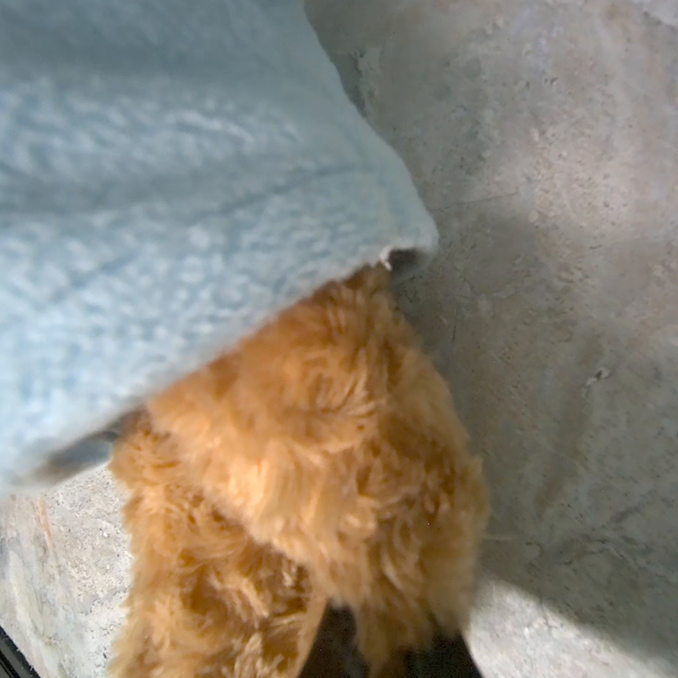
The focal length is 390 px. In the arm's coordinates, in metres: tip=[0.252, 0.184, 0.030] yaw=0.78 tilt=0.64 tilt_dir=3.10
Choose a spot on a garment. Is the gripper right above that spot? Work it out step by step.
Garment: pixel (107, 168)
Spot straight below the gripper: (423, 501)
Error right in the image ≈ -0.007 m
Error up in the image ≈ 0.069 m
Image right, in the arm's axes = (cos(yaw), sin(yaw)) = (cos(0.78), sin(0.78)) = (0.711, 0.703)
Image up, in the arm's axes = (-sin(yaw), cos(yaw)) = (-0.703, 0.711)
Move = error right · image right + error up · image up = -0.007 · (0.711, 0.703) + 0.069 · (-0.703, 0.711) = (-0.053, 0.044) m
Target = tip + move = (0.252, 0.184) + (-0.053, 0.044) = (0.199, 0.228) m
Length of the move = √((-0.053)² + 0.044²) = 0.069 m
Lined up (within 0.02 m)? 0.069 ≥ 0.02, so no
